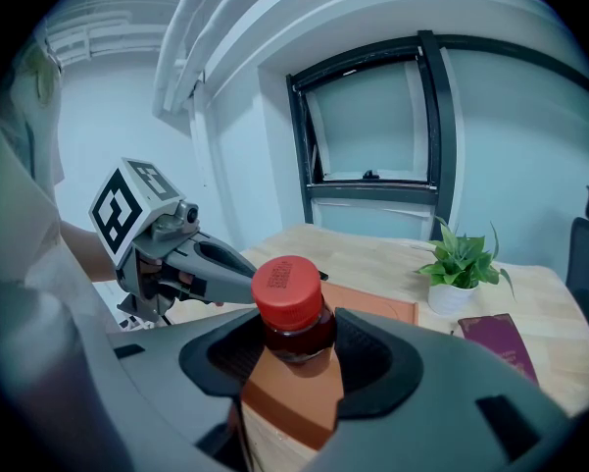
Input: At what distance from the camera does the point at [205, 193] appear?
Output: Somewhere near 49.6 in.
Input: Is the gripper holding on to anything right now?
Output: Yes, it's holding a bottle with a red cap.
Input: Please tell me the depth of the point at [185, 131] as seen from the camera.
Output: Somewhere near 49.2 in.
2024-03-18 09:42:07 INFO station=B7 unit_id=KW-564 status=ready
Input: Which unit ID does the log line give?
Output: The unit ID is KW-564.
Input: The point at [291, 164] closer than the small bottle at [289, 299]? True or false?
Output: false
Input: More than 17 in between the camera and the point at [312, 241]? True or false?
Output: true
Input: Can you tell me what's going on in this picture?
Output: A gripper holds a red-capped bottle above a light wooden table with a potted plant and a dark red booklet, in a white room with a dark-framed window.
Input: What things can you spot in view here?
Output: Bottle, grippers, potted plant, dark red booklet, orange mat, table, window.
